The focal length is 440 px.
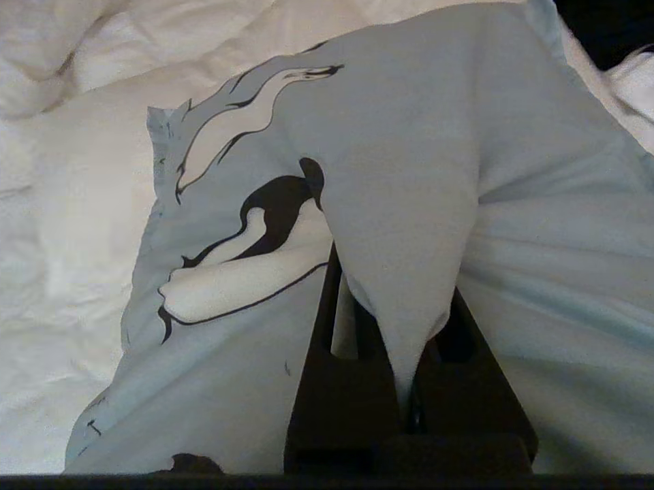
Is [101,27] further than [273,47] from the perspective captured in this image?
Yes

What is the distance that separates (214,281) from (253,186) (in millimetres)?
47

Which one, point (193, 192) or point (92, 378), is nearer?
point (193, 192)

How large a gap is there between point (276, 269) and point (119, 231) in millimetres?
710

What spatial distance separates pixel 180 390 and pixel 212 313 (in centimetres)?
2.9

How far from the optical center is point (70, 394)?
70.3 cm

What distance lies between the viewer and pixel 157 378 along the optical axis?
0.151 m

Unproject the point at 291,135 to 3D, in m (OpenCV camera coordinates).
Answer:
(-0.015, -0.047, 0.191)

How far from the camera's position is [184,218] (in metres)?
0.212

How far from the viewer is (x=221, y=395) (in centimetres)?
13.2

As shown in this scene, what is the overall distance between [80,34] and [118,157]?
0.483m

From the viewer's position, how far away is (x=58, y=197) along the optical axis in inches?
30.93

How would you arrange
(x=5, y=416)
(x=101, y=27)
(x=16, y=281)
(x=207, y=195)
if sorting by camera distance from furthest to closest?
(x=101, y=27) > (x=16, y=281) > (x=5, y=416) > (x=207, y=195)

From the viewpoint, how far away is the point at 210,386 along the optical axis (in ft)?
0.442

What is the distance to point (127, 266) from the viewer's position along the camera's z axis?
0.789m

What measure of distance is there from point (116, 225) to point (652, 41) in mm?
1025

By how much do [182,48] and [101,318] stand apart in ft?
2.144

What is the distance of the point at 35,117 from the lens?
93.4 centimetres

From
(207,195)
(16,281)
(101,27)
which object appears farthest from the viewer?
(101,27)

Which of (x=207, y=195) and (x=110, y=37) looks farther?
(x=110, y=37)

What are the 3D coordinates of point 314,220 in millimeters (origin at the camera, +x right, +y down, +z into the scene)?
(-4, -8, 157)

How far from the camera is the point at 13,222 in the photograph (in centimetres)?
99.5

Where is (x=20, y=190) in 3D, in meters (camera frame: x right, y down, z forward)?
(-0.639, -0.115, 0.959)
